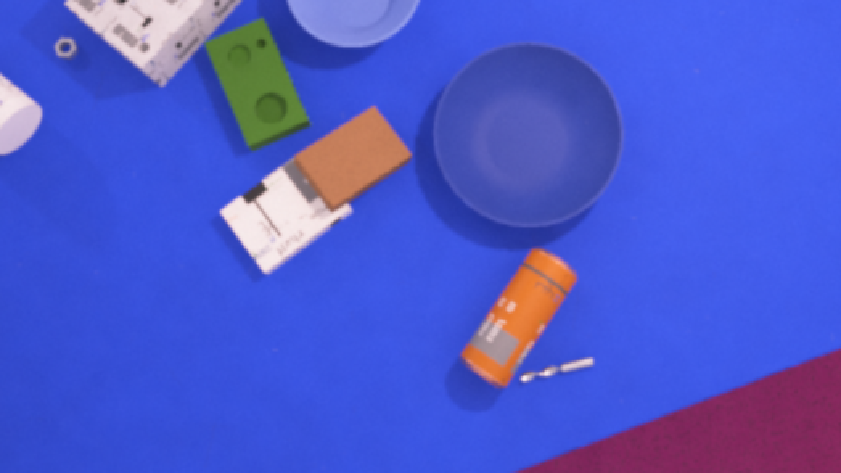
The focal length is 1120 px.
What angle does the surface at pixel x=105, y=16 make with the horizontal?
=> 0°.
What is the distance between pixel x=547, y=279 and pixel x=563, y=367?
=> 95mm.
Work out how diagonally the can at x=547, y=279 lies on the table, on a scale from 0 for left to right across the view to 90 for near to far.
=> 55°.
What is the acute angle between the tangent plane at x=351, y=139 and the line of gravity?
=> 76°.
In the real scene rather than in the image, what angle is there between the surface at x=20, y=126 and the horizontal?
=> 90°.
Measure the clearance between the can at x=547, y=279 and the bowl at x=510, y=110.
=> 21mm.
